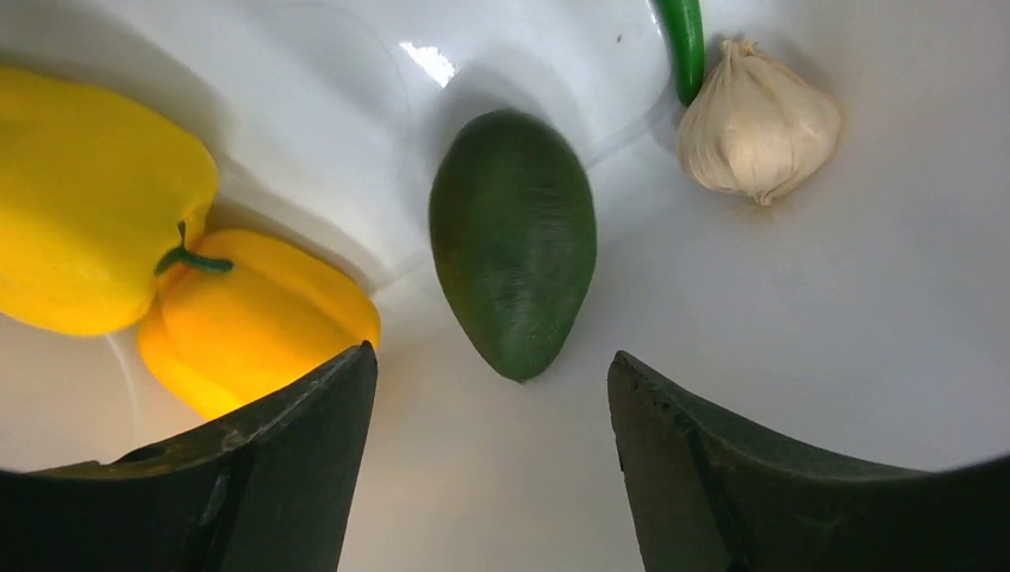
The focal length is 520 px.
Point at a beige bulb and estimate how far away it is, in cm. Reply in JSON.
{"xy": [759, 134], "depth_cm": 15.9}
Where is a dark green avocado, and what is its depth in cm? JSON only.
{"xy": [510, 207], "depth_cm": 16.9}
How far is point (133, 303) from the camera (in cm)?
15.1
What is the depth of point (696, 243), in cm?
19.8
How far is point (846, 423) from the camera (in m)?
0.14
